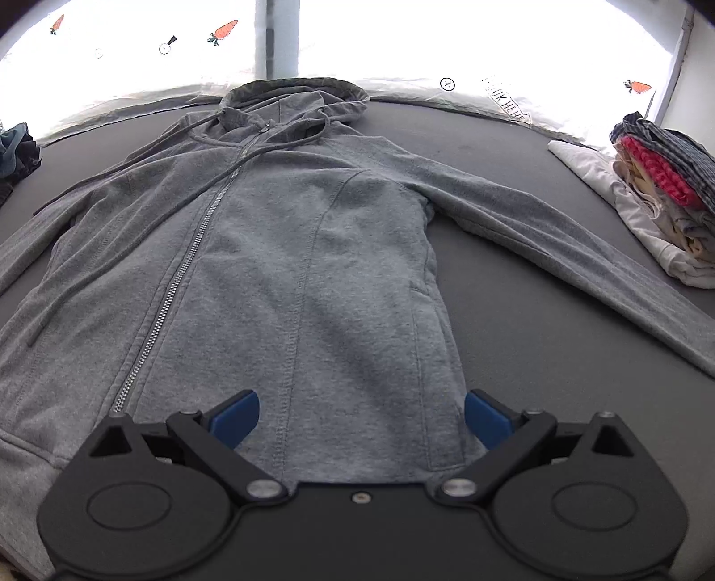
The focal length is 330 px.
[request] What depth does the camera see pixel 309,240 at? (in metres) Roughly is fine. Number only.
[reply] 0.24
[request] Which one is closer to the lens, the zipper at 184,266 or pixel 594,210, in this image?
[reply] zipper at 184,266
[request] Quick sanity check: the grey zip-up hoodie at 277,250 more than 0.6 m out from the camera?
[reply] nope
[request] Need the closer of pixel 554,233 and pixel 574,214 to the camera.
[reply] pixel 554,233
